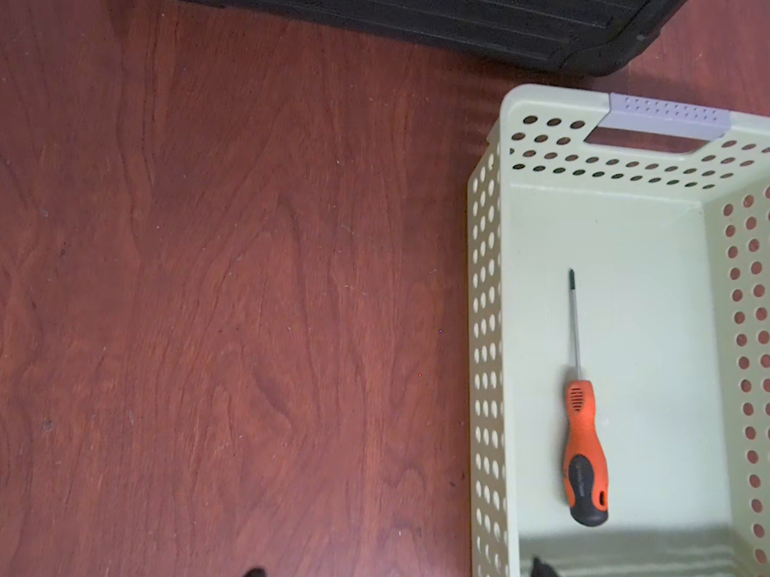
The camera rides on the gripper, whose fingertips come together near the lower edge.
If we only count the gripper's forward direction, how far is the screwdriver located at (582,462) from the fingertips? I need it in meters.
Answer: It's 0.159 meters.
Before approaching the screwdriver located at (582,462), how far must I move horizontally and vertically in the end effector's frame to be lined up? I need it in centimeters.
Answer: The gripper should go 11.1 centimeters to the right and 12.5 centimeters down.
